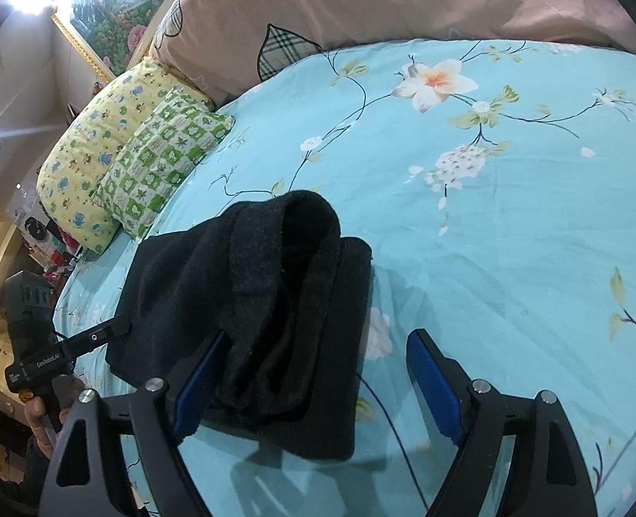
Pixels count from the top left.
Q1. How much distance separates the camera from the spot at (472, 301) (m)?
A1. 0.120 meters.

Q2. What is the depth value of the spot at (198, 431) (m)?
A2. 0.164 meters.

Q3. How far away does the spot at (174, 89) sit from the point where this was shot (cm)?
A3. 50.7 centimeters.

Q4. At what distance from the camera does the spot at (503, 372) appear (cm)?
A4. 8.9 centimeters.

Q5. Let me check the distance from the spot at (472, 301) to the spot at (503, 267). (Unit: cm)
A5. 2.6 centimeters.

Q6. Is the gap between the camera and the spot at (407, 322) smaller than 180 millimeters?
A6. Yes.

